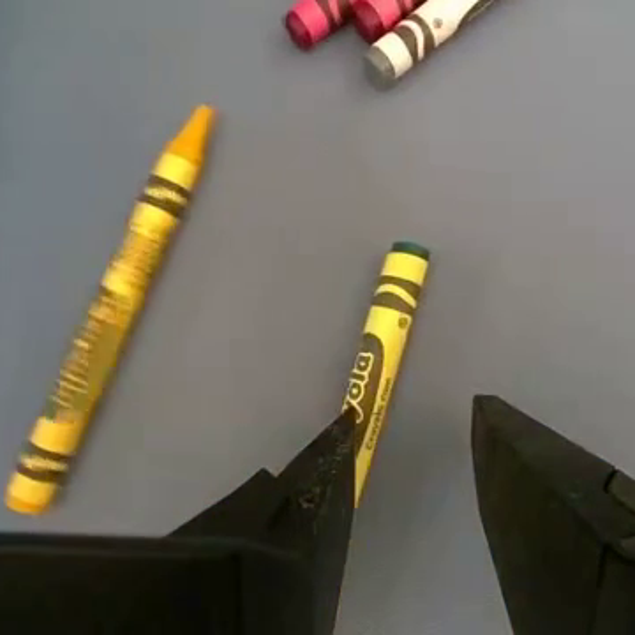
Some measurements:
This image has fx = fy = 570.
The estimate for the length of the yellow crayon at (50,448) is 0.09 m.
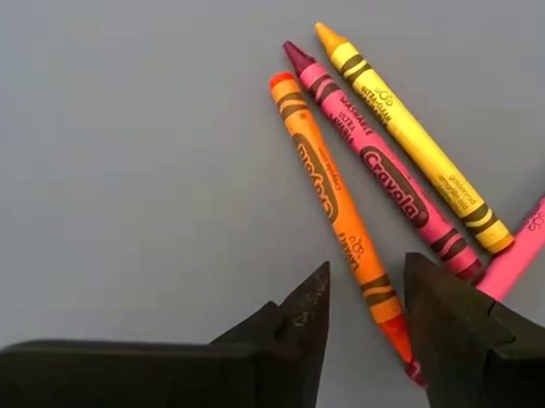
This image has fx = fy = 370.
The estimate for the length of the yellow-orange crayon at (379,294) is 0.10 m.
